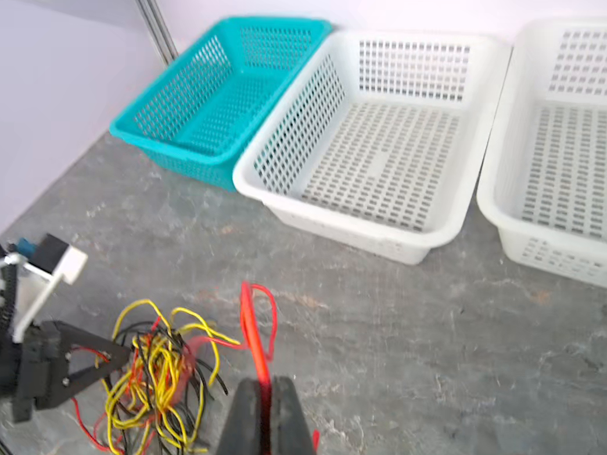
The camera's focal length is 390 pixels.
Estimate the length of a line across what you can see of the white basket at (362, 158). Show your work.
Physical span ≈ 26.8 cm
Opposite edges: (283, 96), (480, 162)
Apparent span = √((480 - 283)² + (162 - 96)²) = 208 px
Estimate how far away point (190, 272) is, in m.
0.54
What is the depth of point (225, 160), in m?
0.51
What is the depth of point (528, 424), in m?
0.34
